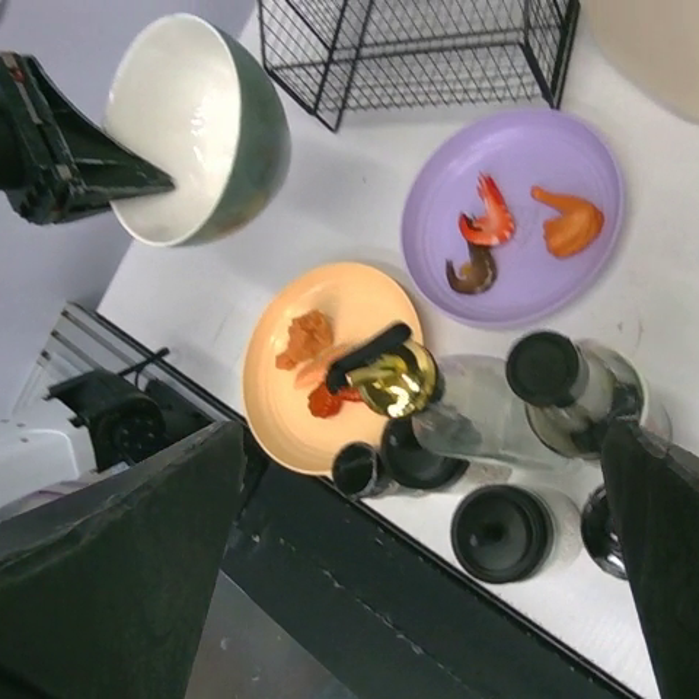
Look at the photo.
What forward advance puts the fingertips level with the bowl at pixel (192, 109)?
Something like 36.9 centimeters.
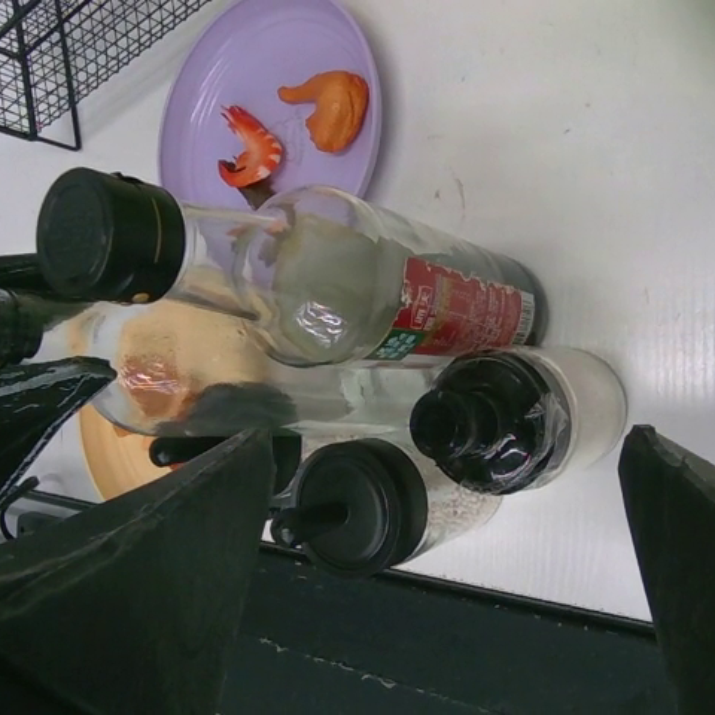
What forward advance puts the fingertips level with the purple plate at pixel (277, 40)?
Something like 37.2 centimeters.
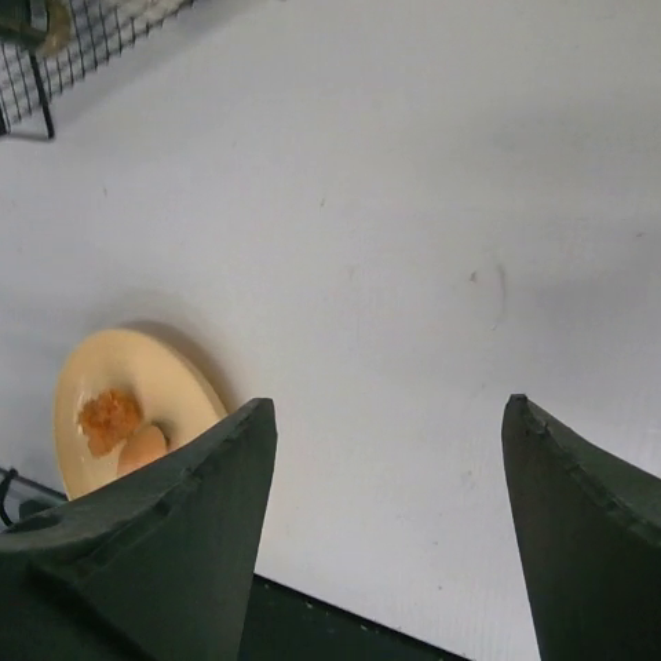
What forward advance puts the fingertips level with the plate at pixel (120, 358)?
Something like 19.6 centimeters.
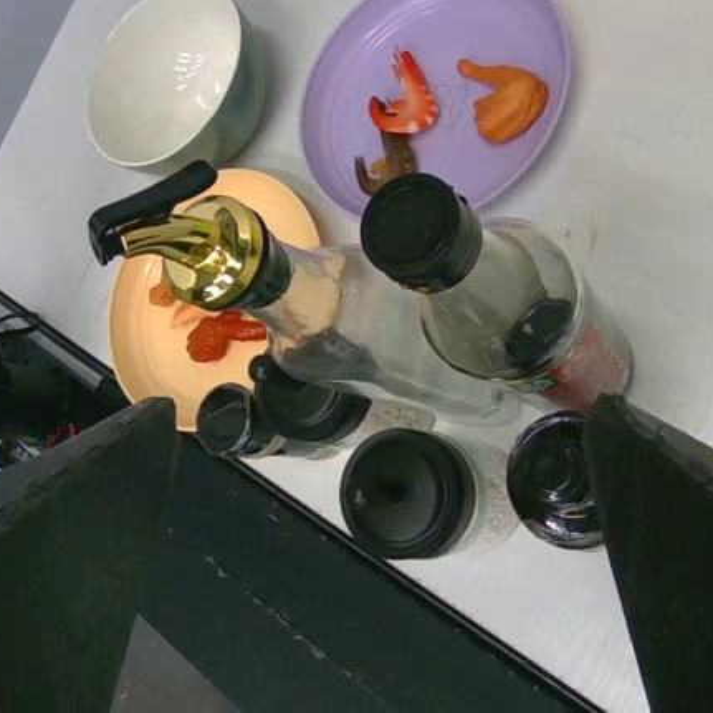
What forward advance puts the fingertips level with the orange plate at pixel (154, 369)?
Something like 24.2 centimeters.
